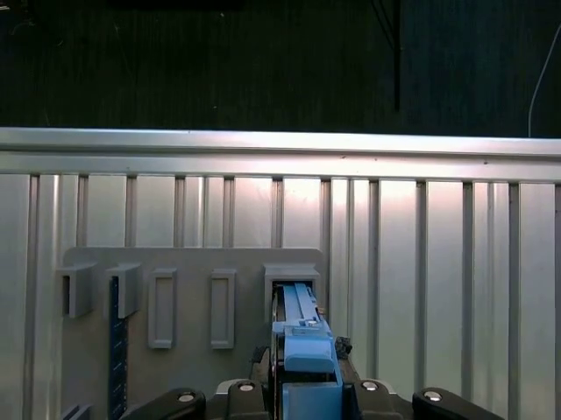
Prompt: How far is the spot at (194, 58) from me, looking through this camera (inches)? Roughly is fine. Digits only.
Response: 43

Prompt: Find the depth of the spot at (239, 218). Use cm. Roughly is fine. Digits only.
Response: 28

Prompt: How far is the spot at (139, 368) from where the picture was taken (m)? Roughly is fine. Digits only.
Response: 0.27

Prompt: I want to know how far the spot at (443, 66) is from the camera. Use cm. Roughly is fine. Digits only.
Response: 112

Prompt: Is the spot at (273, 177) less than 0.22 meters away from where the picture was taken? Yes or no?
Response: no

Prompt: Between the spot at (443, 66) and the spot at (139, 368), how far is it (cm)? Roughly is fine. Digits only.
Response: 123

